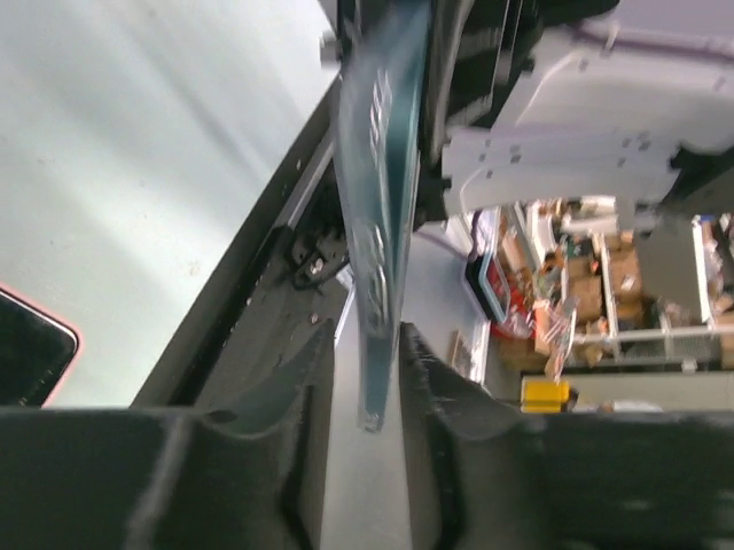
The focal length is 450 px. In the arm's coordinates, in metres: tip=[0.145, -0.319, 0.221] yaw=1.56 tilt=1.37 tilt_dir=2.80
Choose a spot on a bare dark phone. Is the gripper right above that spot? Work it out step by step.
Bare dark phone: pixel (39, 346)
Going straight down, the gripper lands at: (67, 368)
Error right in the image ≈ -0.016 m
Error up in the image ≈ 0.010 m
Image right, in the arm's axes = (cos(yaw), sin(yaw)) = (cos(1.56), sin(1.56)) = (0.011, 1.000)
Image up, in the arm's axes = (-sin(yaw), cos(yaw)) = (-1.000, 0.011)
Move = error right * image right + error up * image up = -0.016 * (0.011, 1.000) + 0.010 * (-1.000, 0.011) = (-0.010, -0.016) m
Target = tip + move = (0.145, -0.319) + (-0.010, -0.016) = (0.135, -0.335) m
Length of the move = sqrt((-0.010)^2 + (-0.016)^2) = 0.019 m
Lined up (within 0.02 m)? 0.019 < 0.02, so yes
